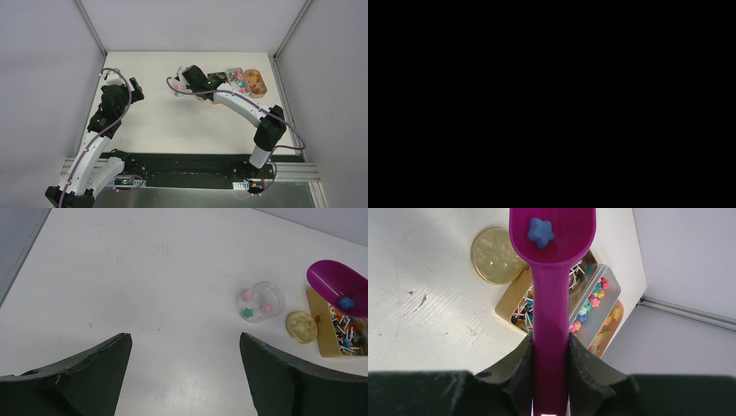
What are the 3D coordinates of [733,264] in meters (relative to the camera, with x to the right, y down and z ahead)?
(0.412, -0.108, 0.435)

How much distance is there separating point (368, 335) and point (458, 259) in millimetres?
136

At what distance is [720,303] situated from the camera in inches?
21.21

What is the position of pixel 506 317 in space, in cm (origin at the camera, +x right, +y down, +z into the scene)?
(-6.8, 0.8, 29.4)

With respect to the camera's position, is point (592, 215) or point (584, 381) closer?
point (584, 381)

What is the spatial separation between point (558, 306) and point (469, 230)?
214mm

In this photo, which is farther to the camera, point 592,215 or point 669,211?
point 669,211

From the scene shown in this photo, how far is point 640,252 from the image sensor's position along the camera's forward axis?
0.57m

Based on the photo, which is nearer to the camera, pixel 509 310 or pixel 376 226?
pixel 376 226

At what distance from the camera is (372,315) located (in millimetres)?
221

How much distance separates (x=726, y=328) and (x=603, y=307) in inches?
16.32

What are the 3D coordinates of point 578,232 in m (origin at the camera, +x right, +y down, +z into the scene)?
(0.016, -0.050, 0.121)

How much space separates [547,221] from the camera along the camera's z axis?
0.412 feet

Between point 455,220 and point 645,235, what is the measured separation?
476 mm

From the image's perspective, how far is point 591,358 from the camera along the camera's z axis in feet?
0.31

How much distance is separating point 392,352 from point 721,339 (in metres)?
0.77

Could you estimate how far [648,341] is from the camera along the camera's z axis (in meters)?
0.65

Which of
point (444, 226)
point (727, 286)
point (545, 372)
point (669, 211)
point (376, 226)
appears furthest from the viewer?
point (727, 286)

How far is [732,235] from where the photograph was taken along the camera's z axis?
396mm

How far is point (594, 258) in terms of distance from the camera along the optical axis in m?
0.37

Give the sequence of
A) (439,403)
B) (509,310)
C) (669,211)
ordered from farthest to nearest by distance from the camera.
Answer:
(669,211), (509,310), (439,403)

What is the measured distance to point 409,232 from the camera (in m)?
0.22

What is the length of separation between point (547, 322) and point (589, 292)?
0.27 meters
